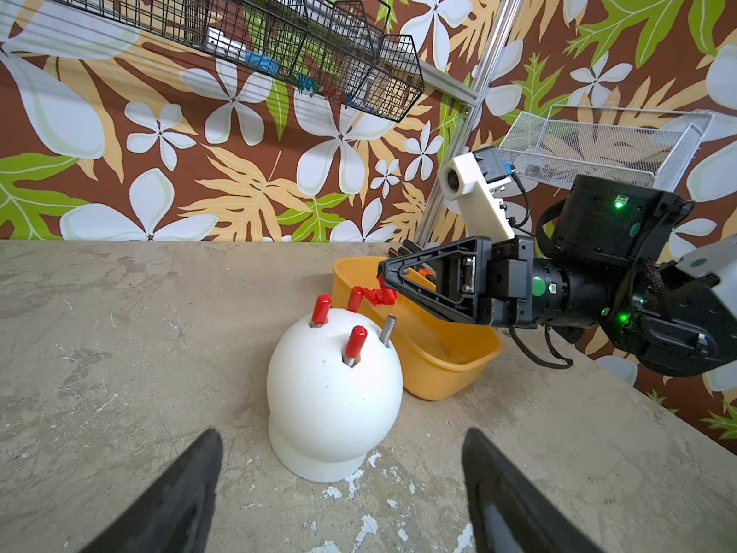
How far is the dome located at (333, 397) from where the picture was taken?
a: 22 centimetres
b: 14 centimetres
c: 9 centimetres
a
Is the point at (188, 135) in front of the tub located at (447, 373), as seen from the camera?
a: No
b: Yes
a
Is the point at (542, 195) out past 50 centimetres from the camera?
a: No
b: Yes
b
